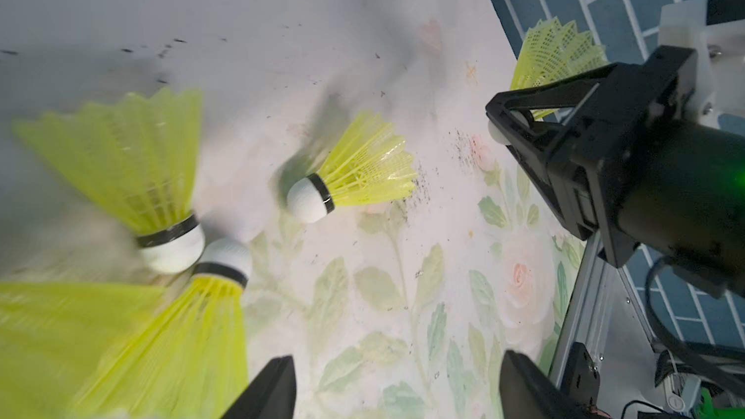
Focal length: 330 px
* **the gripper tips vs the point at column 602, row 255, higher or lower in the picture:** lower
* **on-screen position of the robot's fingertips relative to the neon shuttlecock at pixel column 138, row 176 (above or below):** below
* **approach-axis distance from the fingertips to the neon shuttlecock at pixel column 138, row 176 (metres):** 0.059
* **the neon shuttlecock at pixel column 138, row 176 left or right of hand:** left
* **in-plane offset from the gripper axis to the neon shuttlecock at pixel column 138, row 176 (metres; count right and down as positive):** -0.106, -0.025
